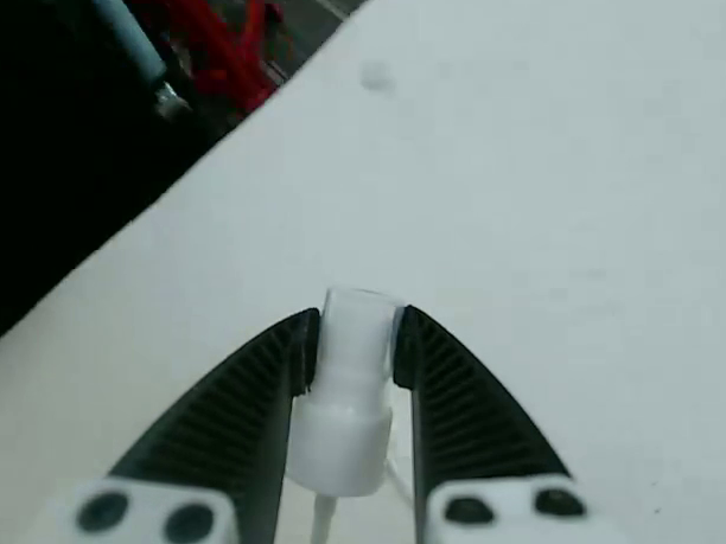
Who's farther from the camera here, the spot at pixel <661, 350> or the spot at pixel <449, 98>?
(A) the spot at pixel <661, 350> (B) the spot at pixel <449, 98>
B
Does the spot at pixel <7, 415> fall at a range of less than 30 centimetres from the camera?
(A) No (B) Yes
A
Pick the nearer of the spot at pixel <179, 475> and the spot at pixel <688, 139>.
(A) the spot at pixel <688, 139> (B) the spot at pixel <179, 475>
B
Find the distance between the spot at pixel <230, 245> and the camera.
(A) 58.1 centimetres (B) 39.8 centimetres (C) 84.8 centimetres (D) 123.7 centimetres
B
